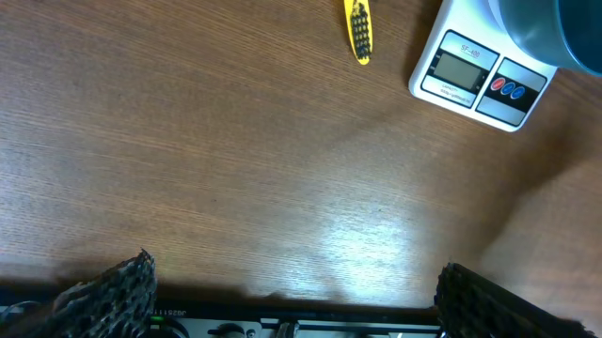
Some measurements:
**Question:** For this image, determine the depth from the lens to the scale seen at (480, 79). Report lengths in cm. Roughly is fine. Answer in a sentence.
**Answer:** In camera coordinates, the scale seen at (480, 79) has a depth of 30 cm.

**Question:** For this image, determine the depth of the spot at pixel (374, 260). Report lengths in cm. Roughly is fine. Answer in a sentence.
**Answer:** In camera coordinates, the spot at pixel (374, 260) has a depth of 36 cm.

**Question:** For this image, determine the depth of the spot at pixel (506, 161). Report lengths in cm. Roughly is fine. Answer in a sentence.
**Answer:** In camera coordinates, the spot at pixel (506, 161) has a depth of 37 cm.

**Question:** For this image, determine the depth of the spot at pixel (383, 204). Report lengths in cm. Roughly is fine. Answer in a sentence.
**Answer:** In camera coordinates, the spot at pixel (383, 204) has a depth of 33 cm.

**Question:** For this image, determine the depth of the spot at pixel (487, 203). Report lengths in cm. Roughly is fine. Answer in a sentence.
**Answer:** In camera coordinates, the spot at pixel (487, 203) has a depth of 38 cm.

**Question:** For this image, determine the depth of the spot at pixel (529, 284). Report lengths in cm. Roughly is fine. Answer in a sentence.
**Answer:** In camera coordinates, the spot at pixel (529, 284) has a depth of 46 cm.

